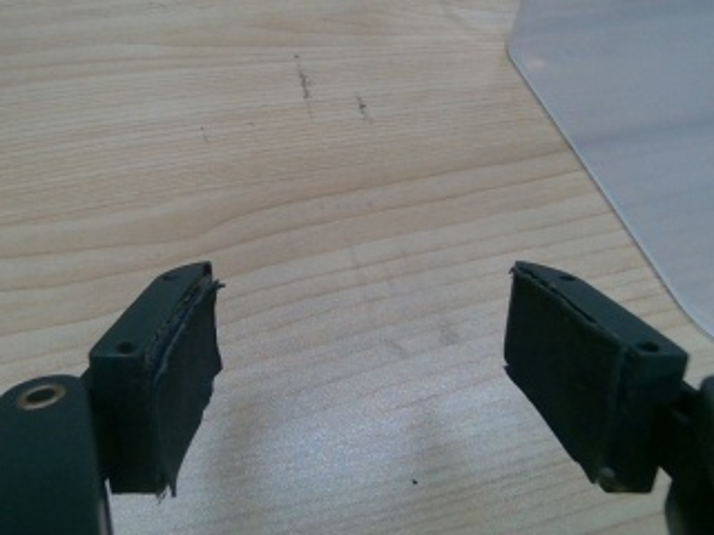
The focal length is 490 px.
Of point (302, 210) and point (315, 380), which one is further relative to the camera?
point (302, 210)

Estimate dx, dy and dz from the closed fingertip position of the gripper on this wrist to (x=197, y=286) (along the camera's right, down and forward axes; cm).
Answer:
(-2.9, -0.4, -2.6)

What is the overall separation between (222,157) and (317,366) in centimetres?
8.9

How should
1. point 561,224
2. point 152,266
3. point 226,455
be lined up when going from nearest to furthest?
point 226,455, point 152,266, point 561,224

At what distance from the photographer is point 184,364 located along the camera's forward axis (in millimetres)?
78

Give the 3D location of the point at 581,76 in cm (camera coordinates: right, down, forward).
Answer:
(9.5, -8.2, 21.6)

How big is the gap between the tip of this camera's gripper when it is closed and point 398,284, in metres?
0.043

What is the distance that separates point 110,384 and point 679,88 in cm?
24.7

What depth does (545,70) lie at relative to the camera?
21.7cm

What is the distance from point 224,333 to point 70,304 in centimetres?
4.9

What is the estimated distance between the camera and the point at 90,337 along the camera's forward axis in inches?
5.35

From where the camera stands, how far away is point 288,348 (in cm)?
14.0

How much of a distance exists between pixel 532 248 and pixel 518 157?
0.138 feet

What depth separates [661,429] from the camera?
7.3cm

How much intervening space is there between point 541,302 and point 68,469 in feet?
0.258

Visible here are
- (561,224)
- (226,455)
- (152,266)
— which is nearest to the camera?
(226,455)

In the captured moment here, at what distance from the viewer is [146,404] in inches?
2.56

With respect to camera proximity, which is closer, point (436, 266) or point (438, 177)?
point (436, 266)

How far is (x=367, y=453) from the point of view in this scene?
127mm

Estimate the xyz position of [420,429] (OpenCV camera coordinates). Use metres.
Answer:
(0.017, 0.043, 0.131)

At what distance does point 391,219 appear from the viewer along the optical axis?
16.8cm

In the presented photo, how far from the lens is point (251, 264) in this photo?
15.4 centimetres

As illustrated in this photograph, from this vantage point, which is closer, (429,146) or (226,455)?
(226,455)

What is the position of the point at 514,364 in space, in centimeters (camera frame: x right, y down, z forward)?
(3.2, 2.0, 10.2)

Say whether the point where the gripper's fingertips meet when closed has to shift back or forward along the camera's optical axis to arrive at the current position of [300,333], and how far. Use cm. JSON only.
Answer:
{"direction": "forward", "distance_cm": 2.9}

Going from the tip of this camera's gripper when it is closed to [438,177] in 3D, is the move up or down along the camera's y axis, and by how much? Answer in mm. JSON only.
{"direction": "up", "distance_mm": 41}

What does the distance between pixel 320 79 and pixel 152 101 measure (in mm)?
70
